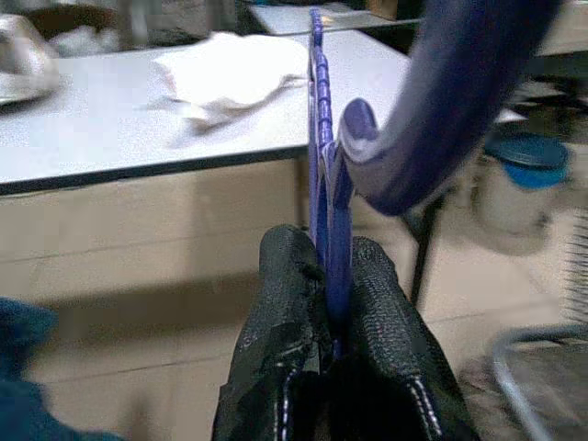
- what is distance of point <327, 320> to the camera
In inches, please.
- Point <327, 320> sits about 2.6 in away.
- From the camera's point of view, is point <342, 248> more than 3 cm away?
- Yes
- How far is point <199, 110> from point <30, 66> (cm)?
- About 36.5 cm, straight-line.
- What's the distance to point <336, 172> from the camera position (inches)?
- Around 2.5 in.
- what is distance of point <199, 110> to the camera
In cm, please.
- Roughly 47.9 cm.
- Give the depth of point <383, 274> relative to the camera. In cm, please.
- It's roughly 7.2 cm from the lens.
